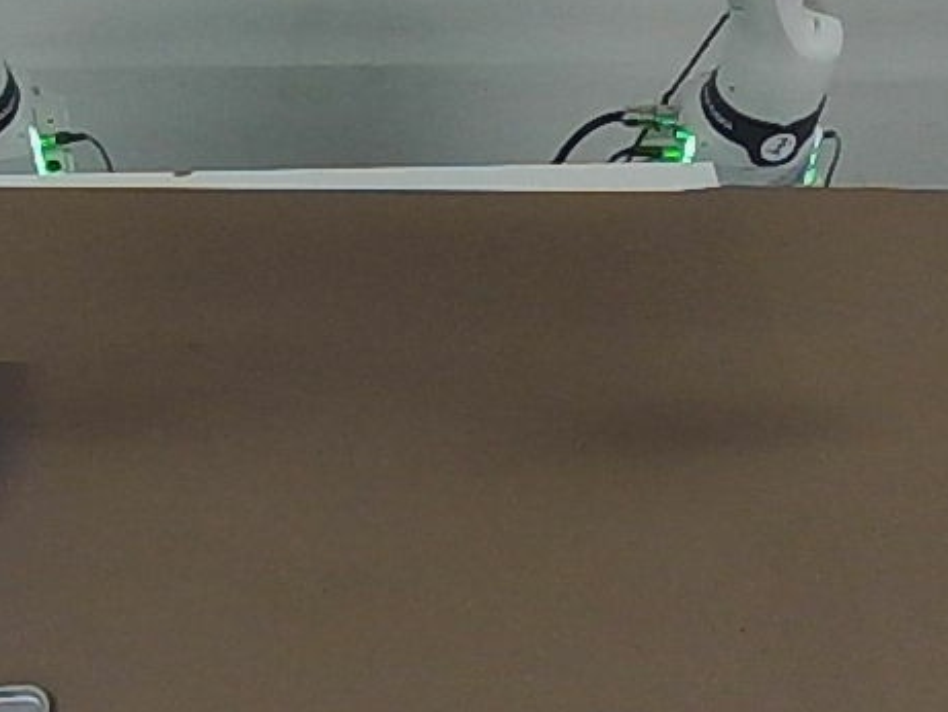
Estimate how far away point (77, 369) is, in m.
1.109
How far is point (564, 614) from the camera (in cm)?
98.1
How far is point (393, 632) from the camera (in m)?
0.966
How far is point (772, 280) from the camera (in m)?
1.180
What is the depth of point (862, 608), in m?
0.981
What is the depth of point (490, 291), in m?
1.169
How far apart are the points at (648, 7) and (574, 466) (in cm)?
104.0
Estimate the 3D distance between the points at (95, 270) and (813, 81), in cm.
72.4
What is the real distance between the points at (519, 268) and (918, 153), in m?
1.195
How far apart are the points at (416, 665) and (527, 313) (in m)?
0.369
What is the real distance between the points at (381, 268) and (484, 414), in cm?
19.1
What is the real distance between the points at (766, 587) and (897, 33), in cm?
124.2
